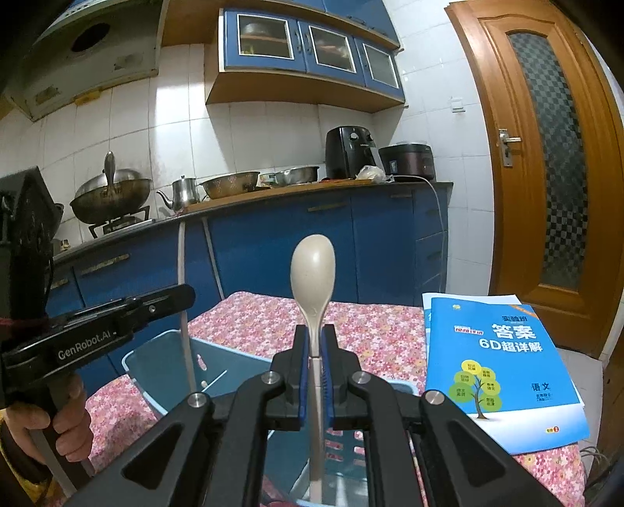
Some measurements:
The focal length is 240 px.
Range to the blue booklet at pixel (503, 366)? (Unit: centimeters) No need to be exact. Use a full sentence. In camera coordinates, the blue booklet at pixel (503, 366) has a depth of 19 centimeters.
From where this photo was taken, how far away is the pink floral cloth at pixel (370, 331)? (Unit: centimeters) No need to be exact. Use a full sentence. The distance from the camera to the pink floral cloth at pixel (370, 331) is 32 centimeters.
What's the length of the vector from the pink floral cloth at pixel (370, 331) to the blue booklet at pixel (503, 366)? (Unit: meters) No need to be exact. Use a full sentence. A straight line from the pink floral cloth at pixel (370, 331) to the blue booklet at pixel (503, 366) would be 0.19 meters long.
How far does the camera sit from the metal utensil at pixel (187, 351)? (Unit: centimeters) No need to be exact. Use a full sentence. The z-distance from the camera to the metal utensil at pixel (187, 351) is 16 centimeters.
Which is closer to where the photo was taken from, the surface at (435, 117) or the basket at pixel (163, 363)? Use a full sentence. Looking at the surface at (435, 117) and the basket at pixel (163, 363), what sits nearer the lens is the basket at pixel (163, 363).
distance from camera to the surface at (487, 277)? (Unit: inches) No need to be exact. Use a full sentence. The range from the camera to the surface at (487, 277) is 44 inches.
